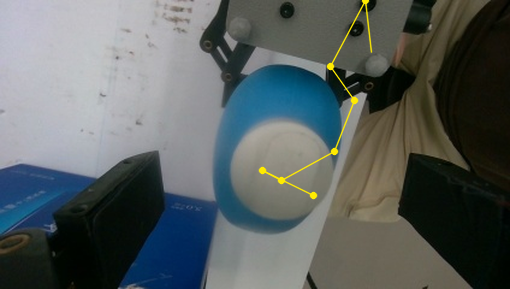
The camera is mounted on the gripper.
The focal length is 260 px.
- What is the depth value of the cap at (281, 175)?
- The depth is 9.5 centimetres.
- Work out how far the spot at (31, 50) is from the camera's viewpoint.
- Around 28.9 centimetres.
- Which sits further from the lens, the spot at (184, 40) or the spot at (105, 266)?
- I'd go with the spot at (184, 40).
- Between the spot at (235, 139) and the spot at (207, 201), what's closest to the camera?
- The spot at (235, 139) is closer to the camera.
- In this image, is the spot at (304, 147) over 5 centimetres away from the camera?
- Yes.
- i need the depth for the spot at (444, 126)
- 38.7 centimetres.
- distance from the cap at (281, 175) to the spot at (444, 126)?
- The distance is about 40.3 centimetres.
